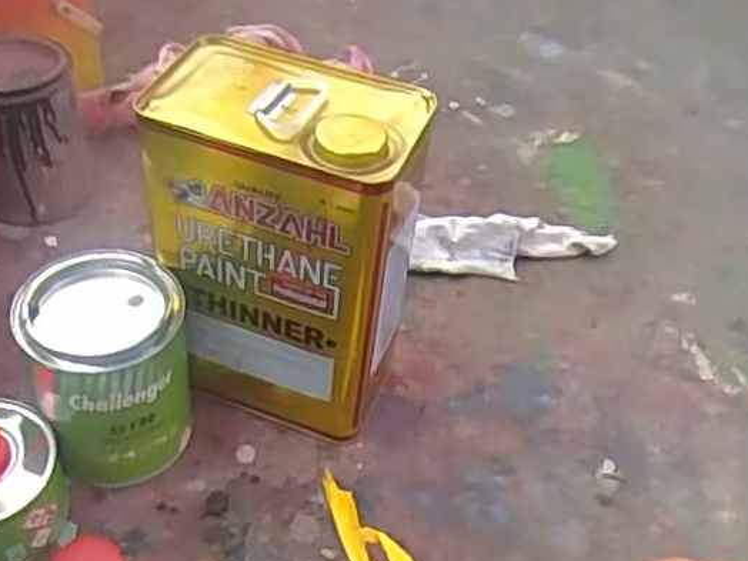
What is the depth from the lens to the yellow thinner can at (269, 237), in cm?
64.1
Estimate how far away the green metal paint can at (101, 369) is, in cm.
62.7
